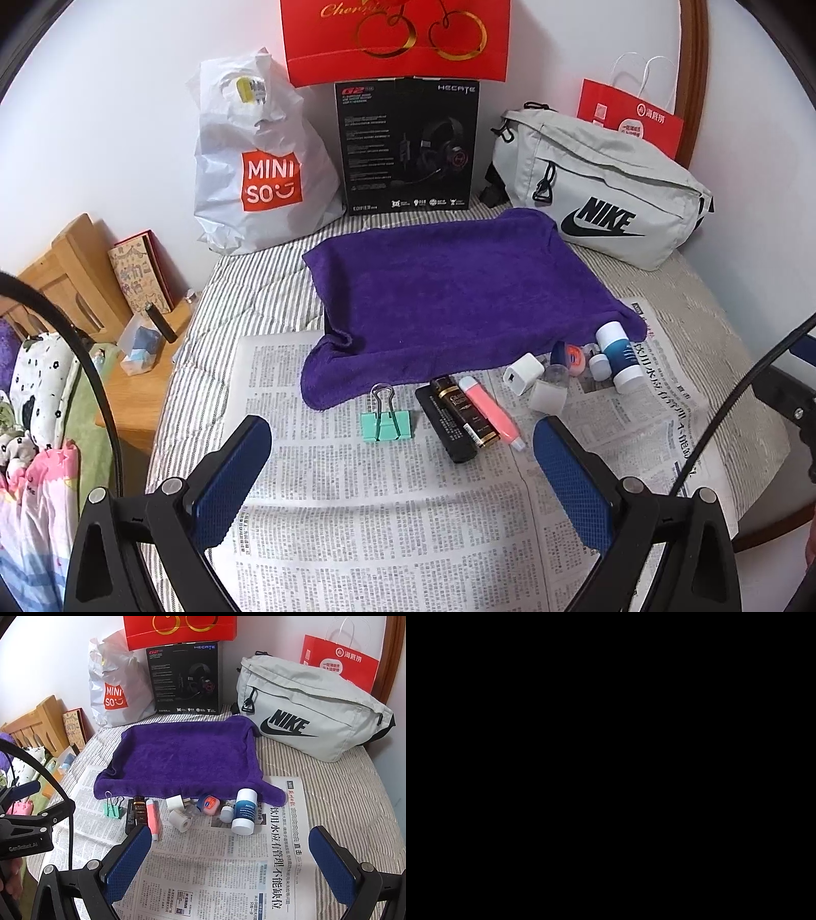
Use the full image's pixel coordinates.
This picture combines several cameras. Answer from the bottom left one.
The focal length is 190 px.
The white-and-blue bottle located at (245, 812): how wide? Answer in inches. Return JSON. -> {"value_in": 1.4}
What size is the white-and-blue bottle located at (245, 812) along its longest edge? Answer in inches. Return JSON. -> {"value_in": 3.2}
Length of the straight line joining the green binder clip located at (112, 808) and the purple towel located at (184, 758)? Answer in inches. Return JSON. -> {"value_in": 7.9}
